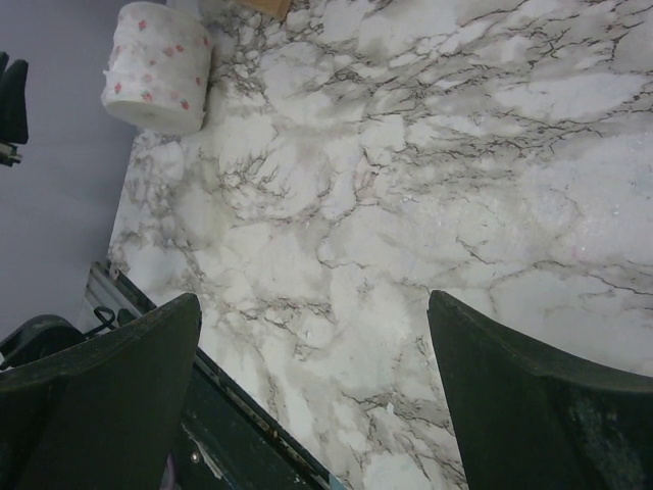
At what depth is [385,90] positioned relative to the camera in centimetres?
31.4

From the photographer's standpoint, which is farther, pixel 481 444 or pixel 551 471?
pixel 481 444

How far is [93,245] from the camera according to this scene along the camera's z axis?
2.409 feet

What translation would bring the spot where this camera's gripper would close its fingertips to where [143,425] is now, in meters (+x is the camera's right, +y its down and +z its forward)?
(-0.041, 0.026, -0.048)

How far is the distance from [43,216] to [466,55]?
703mm

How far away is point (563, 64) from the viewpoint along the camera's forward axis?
0.741 ft

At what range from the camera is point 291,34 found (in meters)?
0.409

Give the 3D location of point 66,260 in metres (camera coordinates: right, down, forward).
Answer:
(-0.471, 0.025, 0.712)

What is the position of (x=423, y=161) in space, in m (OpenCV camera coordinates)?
(0.067, -0.060, 0.282)

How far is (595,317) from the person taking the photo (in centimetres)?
20.1

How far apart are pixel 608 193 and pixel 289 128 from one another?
0.906 feet

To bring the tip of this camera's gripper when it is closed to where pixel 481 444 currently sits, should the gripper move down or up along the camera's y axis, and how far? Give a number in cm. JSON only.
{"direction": "down", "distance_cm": 2.9}

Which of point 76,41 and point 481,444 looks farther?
point 76,41

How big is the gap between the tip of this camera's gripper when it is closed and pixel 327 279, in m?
0.182

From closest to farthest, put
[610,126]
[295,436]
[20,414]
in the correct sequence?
[20,414]
[610,126]
[295,436]

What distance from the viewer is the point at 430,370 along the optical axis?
25.9 centimetres

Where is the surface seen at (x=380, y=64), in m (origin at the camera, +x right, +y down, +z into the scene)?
(0.041, -0.147, 0.321)

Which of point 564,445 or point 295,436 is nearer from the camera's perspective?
point 564,445

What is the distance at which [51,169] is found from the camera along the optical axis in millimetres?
656

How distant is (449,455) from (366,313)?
0.106 meters

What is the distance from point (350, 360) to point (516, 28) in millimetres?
251

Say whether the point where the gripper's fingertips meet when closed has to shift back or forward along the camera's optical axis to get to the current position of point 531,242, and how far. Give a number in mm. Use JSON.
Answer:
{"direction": "forward", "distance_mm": 77}

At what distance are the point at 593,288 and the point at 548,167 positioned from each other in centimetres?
7.0

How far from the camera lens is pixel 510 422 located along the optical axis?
3.16 inches

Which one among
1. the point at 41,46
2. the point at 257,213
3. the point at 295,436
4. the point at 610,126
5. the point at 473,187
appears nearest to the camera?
the point at 610,126

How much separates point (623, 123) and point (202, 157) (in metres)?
0.436

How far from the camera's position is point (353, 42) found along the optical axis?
13.58 inches
